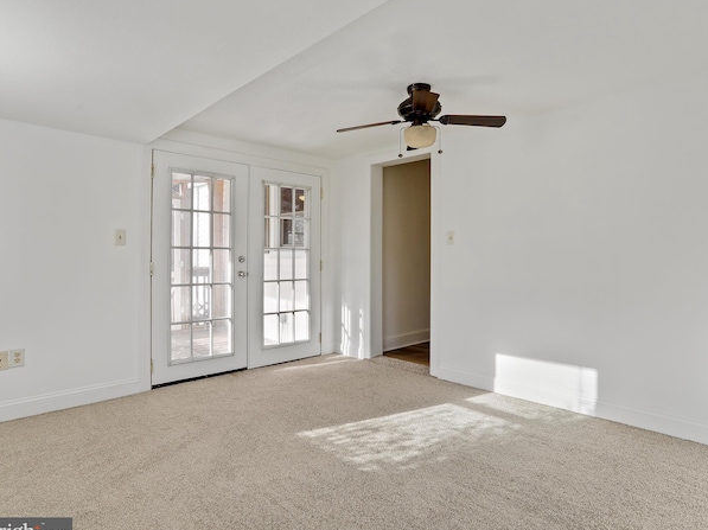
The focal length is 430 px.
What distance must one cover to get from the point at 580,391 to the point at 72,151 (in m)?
4.07

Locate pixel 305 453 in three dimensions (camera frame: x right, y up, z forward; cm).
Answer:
(-27, -104, 241)

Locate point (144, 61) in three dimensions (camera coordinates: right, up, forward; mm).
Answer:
(-987, 960, 2046)

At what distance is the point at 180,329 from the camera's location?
3.81 meters

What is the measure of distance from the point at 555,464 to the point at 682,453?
0.79 metres

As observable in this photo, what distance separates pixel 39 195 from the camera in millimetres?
3053

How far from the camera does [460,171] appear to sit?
3.81m

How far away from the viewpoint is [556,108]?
3.15 meters

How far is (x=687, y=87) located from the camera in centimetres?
261

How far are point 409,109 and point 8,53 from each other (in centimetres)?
208

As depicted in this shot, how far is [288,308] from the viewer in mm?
4593

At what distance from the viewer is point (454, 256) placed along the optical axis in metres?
3.87

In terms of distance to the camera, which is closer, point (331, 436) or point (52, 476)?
point (52, 476)

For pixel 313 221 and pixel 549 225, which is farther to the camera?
pixel 313 221

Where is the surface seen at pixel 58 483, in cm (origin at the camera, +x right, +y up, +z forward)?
(-141, -104, 208)

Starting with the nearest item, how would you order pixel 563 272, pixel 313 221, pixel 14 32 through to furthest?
pixel 14 32, pixel 563 272, pixel 313 221

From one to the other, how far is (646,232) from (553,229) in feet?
1.99

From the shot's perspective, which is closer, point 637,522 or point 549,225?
point 637,522

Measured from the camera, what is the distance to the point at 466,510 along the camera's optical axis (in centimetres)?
187

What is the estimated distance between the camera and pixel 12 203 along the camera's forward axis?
295cm

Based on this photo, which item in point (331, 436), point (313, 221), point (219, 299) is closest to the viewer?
point (331, 436)

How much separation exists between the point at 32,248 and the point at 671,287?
167 inches

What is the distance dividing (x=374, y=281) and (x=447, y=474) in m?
2.69
